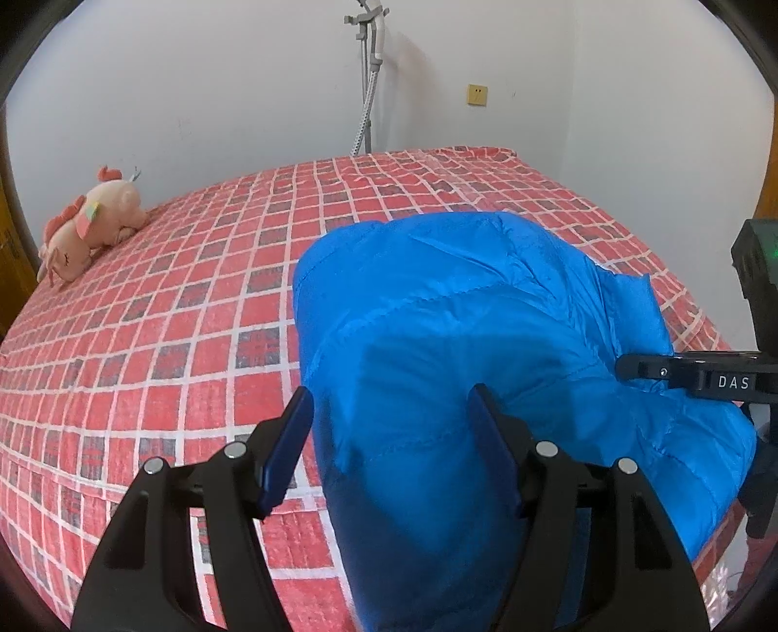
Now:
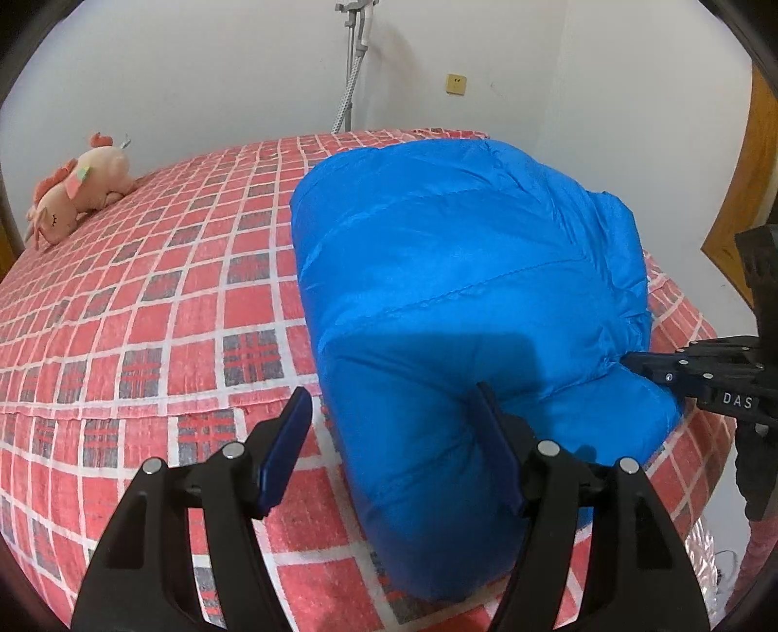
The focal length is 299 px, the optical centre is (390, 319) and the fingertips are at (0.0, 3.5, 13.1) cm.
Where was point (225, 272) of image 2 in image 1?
[234, 351]
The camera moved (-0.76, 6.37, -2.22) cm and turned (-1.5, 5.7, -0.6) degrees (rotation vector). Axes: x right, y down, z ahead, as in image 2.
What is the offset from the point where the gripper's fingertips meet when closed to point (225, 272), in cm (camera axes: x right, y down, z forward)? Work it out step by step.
Match in image 1: (234, 351)
Lens distortion: too large to triangulate
Depth by eye ≈ 24.2 cm
Right of the camera ≈ -15.1 cm
Down from the camera ≈ -4.3 cm
From the fingertips = (right, down, depth) − fingertips = (-15.1, -4.3, 24.2) − (0.0, 3.5, 13.1) = (-15.1, -7.8, 11.1) cm
Would the fingertips close on that exact spot? no
